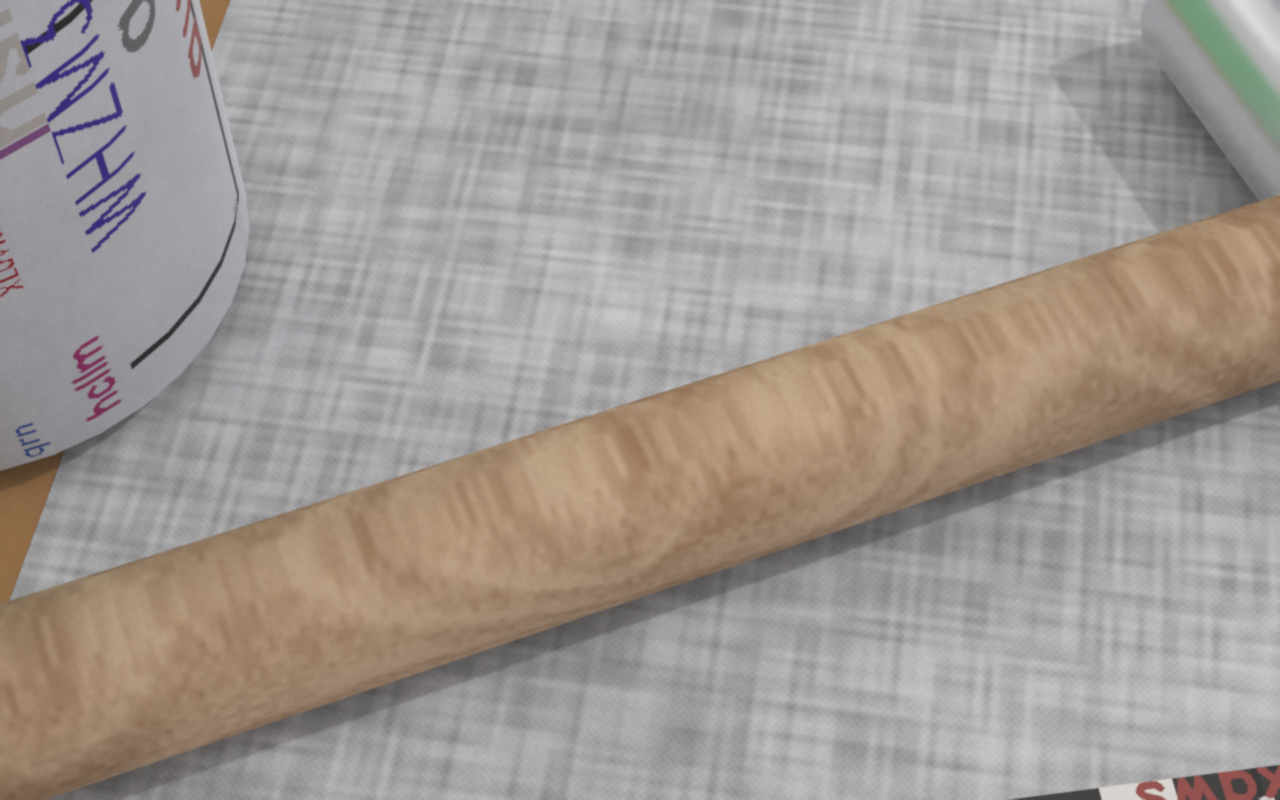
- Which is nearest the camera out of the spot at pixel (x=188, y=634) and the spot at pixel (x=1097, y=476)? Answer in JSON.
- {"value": "spot at pixel (x=188, y=634)"}
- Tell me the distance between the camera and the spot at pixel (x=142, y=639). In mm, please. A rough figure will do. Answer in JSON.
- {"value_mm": 262}
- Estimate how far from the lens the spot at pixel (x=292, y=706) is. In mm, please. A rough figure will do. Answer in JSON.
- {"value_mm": 272}
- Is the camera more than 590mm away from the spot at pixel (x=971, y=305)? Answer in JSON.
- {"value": false}
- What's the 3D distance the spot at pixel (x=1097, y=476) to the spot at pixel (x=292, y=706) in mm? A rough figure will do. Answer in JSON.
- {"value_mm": 116}
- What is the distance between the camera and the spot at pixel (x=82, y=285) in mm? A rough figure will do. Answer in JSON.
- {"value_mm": 281}
